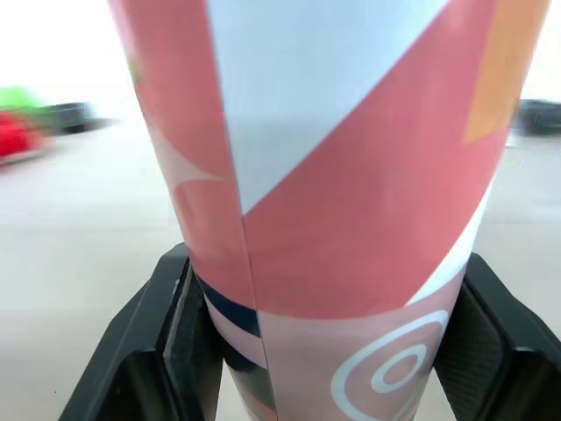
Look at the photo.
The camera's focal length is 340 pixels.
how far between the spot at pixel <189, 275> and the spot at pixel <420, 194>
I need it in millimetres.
Close to 46 millimetres.

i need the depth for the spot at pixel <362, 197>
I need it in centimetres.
Depth: 5.0 centimetres.

